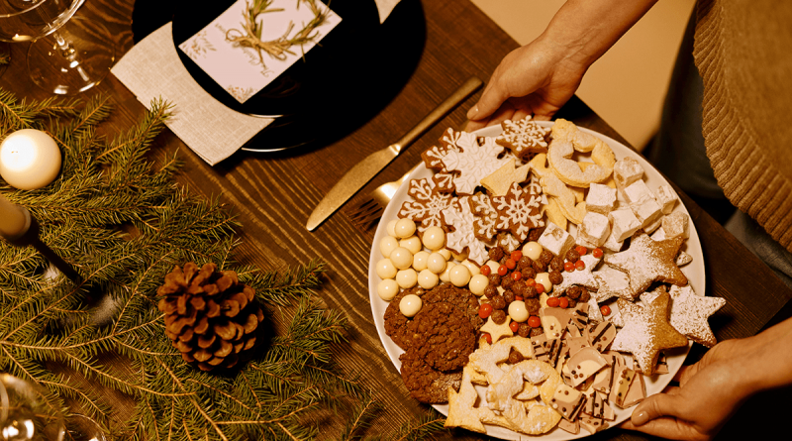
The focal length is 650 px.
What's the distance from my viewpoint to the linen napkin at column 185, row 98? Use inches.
25.1 in
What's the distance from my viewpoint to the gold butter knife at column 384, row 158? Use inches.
24.9 in
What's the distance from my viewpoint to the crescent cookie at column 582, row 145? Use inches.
23.3 in
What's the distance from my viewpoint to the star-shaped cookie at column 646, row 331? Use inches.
21.0 in
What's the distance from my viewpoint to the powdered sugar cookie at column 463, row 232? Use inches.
23.0 in
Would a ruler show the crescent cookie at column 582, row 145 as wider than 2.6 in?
no
